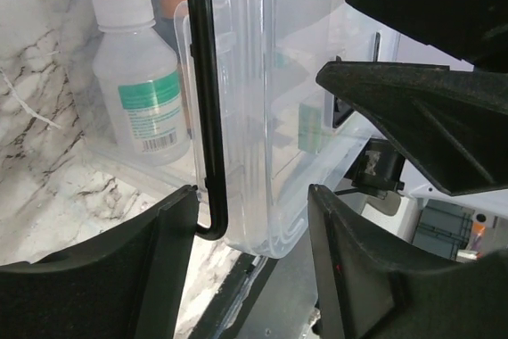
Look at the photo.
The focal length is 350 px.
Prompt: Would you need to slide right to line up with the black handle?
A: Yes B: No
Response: B: No

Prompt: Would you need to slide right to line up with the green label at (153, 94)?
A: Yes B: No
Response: B: No

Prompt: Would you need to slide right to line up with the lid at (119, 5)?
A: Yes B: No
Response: B: No

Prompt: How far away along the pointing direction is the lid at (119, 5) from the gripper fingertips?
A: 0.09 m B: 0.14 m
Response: A: 0.09 m

